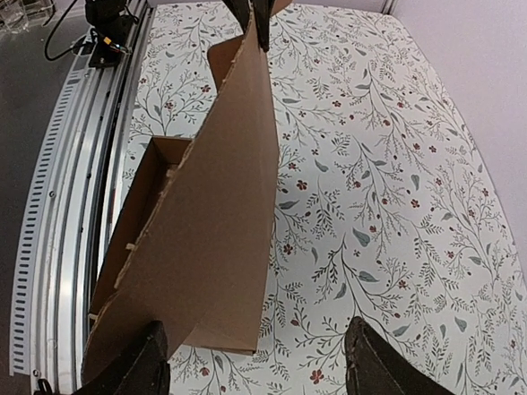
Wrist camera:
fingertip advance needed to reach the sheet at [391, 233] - 30 cm
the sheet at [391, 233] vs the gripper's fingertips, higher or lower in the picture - Higher
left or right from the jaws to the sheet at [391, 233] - Right
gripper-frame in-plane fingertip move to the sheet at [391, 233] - Right: 22 cm, down: 17 cm
